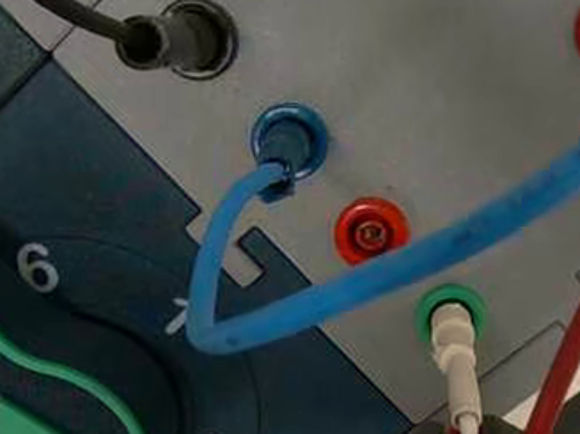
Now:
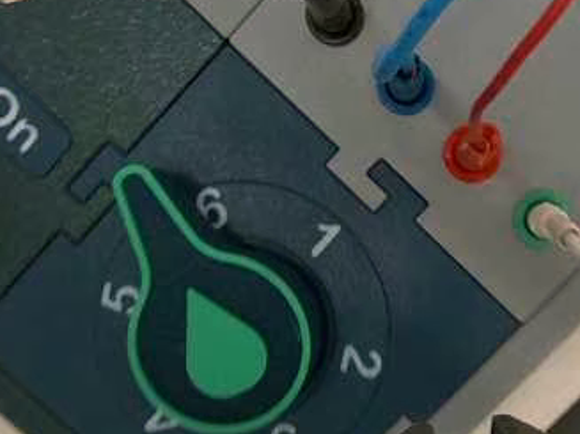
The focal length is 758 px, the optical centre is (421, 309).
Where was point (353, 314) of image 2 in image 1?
[216, 402]
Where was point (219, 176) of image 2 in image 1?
[46, 228]
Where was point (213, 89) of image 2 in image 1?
[34, 117]
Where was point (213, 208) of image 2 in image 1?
[40, 267]
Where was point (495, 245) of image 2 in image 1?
[391, 340]
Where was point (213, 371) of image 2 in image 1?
out of view
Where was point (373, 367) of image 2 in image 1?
out of view
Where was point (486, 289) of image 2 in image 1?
[378, 386]
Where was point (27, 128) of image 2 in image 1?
out of view
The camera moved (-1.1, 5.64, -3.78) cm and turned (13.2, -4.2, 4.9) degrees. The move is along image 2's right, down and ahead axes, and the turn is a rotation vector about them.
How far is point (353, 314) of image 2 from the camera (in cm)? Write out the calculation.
Match in image 1: (216, 402)
Lens distortion: small
With the camera's turn undone = (216, 402) rotated by (-13.2, 4.2, -4.9) degrees = (281, 600)
Parallax in y = 600 − 314 = 286 px
Pixels from centre = 600 − 309 = 291 px
Depth = (focal length × move down − pixels from centre × move ahead) ÷ parallax = (758 × 5.64 − 291 × (-3.78)) ÷ 286 = (4275.12 − (-1099.98)) ÷ 286 = 5375.1 ÷ 286 = 18.8 cm
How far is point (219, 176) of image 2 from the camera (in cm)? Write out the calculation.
Match in image 1: (46, 228)
Lens distortion: small
With the camera's turn undone = (46, 228) rotated by (-13.2, 4.2, -4.9) degrees = (113, 432)
Parallax in y = 432 − 176 = 256 px
Pixels from centre = 432 − 309 = 123 px
Depth = (focal length × move down − pixels from centre × move ahead) ÷ parallax = (758 × 5.64 − 123 × (-3.78)) ÷ 256 = (4275.12 − (-464.94)) ÷ 256 = 4740.06 ÷ 256 = 18.5 cm
